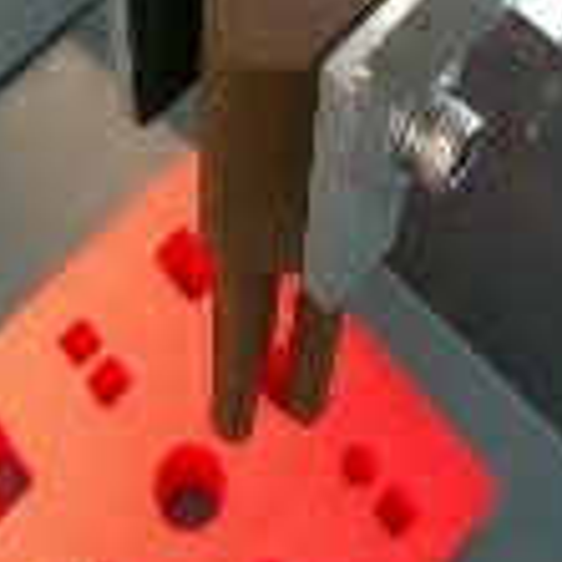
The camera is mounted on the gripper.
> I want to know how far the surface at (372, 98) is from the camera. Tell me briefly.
The depth of the surface at (372, 98) is 0.117 m.
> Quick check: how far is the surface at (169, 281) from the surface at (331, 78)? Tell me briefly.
Measured point to point, the surface at (169, 281) and the surface at (331, 78) are 0.331 m apart.
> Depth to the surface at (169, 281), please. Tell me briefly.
Measured from the camera, the surface at (169, 281) is 0.444 m away.
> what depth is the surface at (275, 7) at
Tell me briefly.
From where the picture was taken, the surface at (275, 7) is about 0.131 m away.
